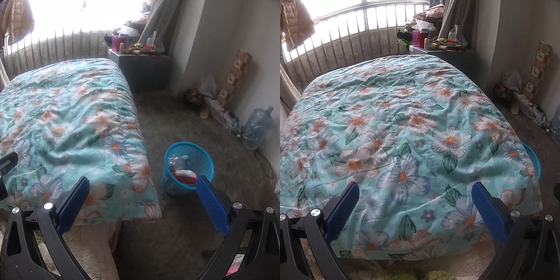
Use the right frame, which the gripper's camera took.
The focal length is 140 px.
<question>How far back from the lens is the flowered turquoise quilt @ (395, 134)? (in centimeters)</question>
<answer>23.1 cm</answer>
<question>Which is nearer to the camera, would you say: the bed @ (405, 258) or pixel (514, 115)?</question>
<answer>the bed @ (405, 258)</answer>
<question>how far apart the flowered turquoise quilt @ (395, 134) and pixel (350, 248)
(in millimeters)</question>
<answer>193 mm</answer>
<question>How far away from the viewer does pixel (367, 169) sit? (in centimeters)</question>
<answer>18.7 cm</answer>
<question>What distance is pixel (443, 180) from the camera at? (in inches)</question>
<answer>7.3 in</answer>
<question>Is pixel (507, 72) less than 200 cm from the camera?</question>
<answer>yep</answer>
